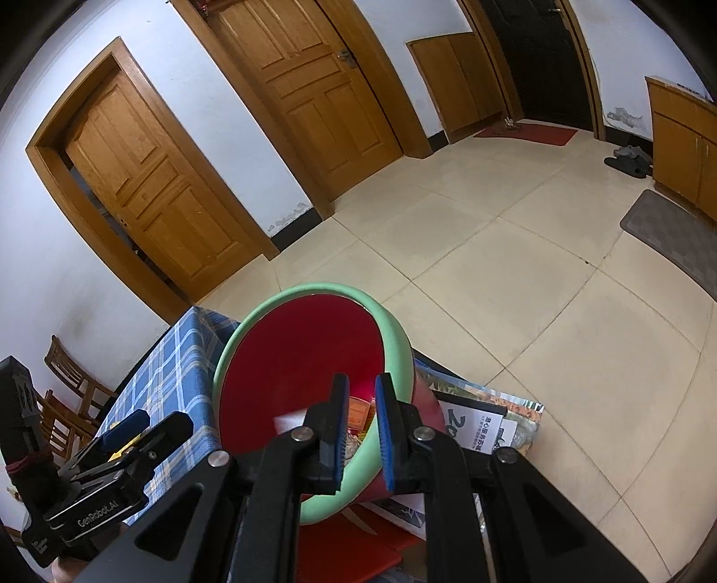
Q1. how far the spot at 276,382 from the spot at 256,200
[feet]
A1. 4.9 feet

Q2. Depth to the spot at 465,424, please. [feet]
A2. 1.2 feet

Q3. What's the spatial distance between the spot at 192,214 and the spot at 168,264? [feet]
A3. 1.6 feet

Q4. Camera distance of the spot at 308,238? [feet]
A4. 5.6 feet

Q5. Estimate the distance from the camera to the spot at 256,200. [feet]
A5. 5.0 feet

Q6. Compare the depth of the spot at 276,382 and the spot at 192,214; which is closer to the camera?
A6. The spot at 276,382

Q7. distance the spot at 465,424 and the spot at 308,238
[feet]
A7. 5.1 feet

